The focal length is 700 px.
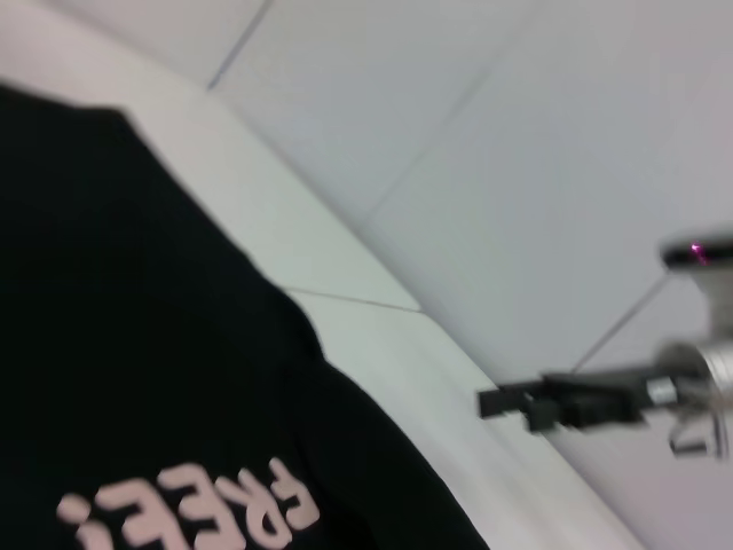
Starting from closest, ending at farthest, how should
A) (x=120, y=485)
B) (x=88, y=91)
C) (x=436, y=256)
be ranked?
(x=120, y=485) → (x=88, y=91) → (x=436, y=256)

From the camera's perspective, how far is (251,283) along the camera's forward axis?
619mm

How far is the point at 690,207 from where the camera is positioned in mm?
832

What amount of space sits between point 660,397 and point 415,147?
59.9cm

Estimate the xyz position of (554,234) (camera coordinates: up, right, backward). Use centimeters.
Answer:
(5.7, 25.3, -90.4)

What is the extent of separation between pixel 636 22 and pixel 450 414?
1.773ft

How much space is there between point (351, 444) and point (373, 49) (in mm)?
703

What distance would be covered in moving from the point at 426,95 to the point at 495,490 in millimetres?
582

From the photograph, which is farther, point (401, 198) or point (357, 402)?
point (401, 198)

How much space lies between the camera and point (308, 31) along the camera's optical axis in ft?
3.571

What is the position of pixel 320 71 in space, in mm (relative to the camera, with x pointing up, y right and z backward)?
(319, -60, -1079)

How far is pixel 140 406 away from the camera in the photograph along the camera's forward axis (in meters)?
0.379

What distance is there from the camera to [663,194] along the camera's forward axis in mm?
846

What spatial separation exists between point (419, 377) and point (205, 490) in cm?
40.2

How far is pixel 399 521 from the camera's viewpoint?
0.466 metres

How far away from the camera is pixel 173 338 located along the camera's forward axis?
1.500 feet

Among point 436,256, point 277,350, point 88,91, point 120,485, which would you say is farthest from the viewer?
point 436,256

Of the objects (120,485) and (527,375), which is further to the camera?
(527,375)

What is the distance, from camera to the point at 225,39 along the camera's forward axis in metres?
1.121

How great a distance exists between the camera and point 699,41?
0.835m

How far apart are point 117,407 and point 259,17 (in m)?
0.903

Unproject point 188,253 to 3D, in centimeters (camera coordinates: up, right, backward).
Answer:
(2.1, -14.2, -58.1)

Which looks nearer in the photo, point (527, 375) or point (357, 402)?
point (357, 402)
